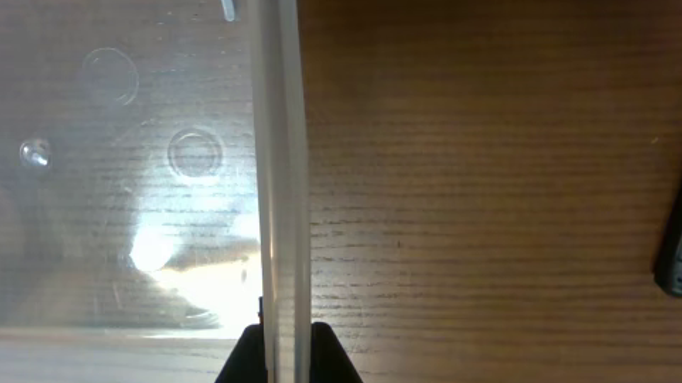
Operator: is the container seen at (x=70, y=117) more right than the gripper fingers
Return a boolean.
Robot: false
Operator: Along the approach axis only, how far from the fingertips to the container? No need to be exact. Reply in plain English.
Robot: About 90 millimetres, forward only.
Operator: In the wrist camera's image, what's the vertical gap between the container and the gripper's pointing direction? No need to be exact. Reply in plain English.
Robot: Move 27 millimetres up.
